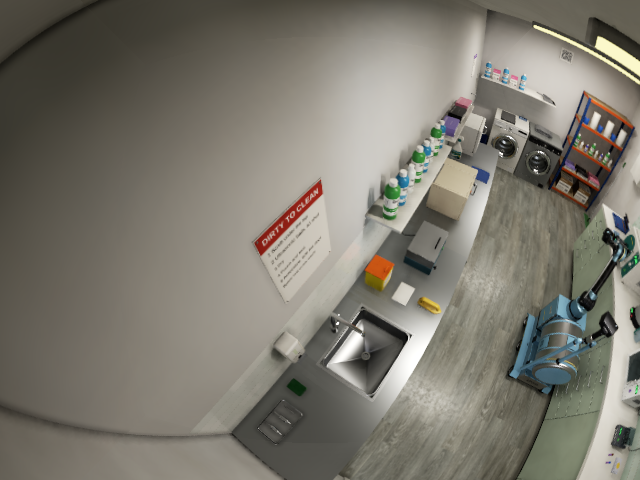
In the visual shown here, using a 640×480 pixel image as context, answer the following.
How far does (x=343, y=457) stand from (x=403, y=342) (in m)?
0.799

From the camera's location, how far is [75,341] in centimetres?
31.2

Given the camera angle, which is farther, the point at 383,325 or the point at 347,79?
the point at 383,325

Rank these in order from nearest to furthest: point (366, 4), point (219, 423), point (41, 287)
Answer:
point (41, 287) < point (366, 4) < point (219, 423)

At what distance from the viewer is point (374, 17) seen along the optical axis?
602 millimetres

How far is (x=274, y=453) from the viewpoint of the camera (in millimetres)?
1039

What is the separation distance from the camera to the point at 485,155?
234.5cm

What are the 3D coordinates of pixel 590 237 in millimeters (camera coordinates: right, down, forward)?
(3314, -31, 1921)

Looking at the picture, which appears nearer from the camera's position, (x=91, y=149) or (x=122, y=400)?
(x=91, y=149)

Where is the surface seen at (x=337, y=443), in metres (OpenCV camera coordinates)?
(0.091, 1.060, 1.055)

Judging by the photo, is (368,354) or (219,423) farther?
(368,354)

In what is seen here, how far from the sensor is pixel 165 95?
0.314 m

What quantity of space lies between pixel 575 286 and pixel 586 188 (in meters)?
2.154

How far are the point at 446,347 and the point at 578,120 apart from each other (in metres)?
3.835

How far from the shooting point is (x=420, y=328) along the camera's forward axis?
139.6 cm

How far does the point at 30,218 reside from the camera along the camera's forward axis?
0.200m

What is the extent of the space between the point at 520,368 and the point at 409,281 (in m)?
1.445

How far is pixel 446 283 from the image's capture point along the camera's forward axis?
1547 millimetres

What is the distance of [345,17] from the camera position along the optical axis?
20.39 inches

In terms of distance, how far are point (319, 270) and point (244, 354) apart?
1.532 feet

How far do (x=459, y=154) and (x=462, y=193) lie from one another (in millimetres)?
878

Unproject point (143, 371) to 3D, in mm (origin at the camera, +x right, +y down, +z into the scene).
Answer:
(-449, 334, 491)

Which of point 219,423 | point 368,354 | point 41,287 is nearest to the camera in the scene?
point 41,287
